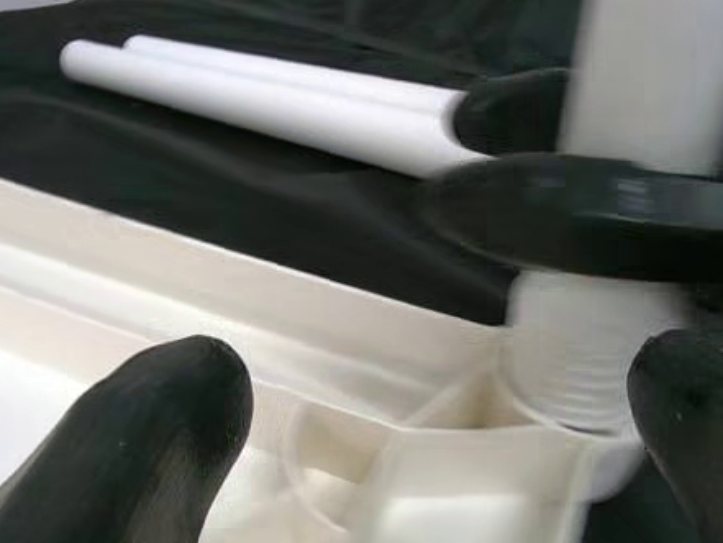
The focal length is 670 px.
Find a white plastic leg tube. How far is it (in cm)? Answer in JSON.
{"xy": [372, 136], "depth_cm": 44.9}
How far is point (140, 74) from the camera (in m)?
0.523
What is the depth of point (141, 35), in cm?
60.5
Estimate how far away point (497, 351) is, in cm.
25.8
